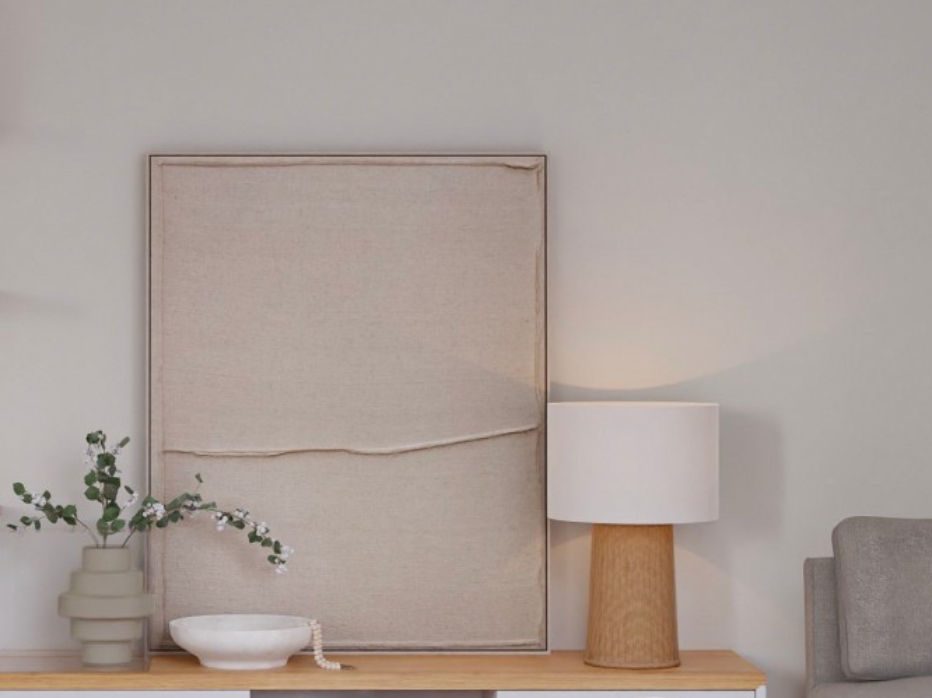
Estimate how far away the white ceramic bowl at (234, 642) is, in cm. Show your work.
Edges: (170, 634), (318, 634)
Actual size ~ 30.0 cm
Apparent size = 318 - 170 = 148 px
Focal length ~ 1860 px
Distance = focal length * actual size / apparent size = 1860 * 30.0 / 148 = 377.0 cm
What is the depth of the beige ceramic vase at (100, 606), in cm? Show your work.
Edges: (105, 545), (105, 667)
Actual size ~ 25.0 cm
Apparent size = 667 - 545 = 122 px
Distance = focal length * actual size / apparent size = 1860 * 25.0 / 122 = 381.1 cm
